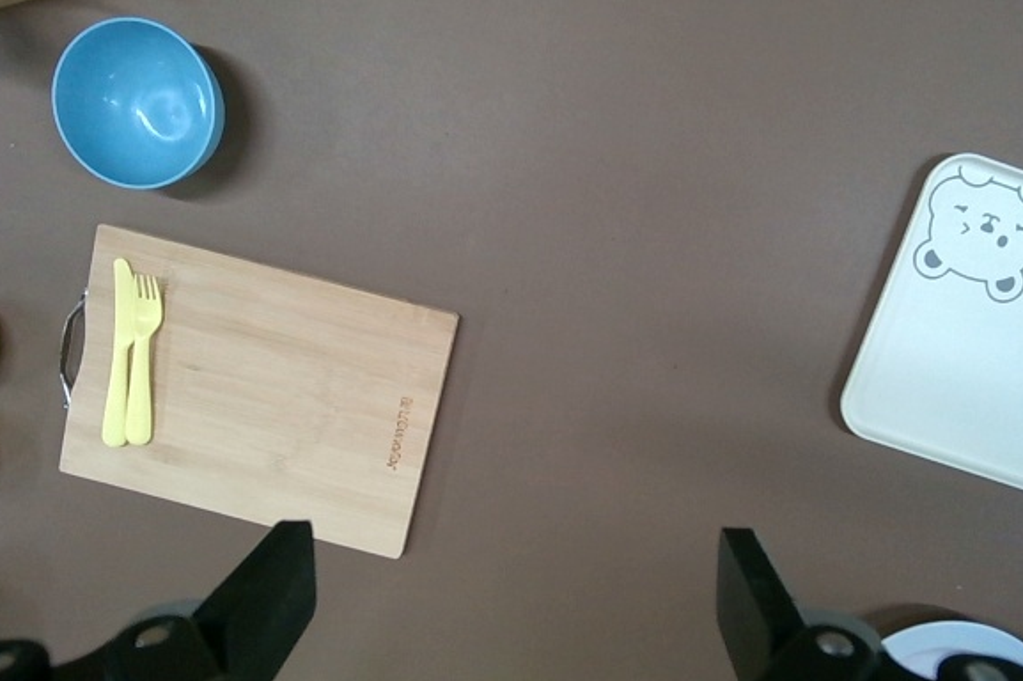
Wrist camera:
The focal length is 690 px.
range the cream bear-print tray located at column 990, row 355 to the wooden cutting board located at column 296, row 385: 62.6 centimeters.
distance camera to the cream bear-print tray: 61.4 centimeters.
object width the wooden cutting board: 32.7 centimeters.
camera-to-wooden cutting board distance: 62.1 centimeters.
